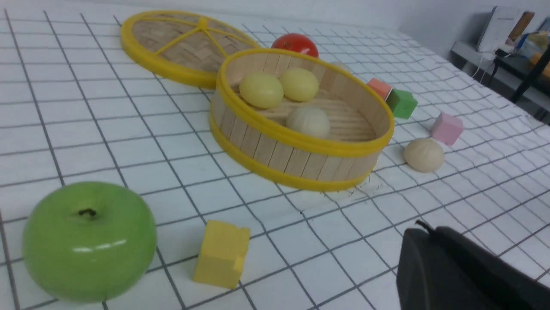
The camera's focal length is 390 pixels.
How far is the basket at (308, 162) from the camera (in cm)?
43.5
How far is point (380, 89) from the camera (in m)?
0.628
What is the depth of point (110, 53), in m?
0.520
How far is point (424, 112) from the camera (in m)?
0.698
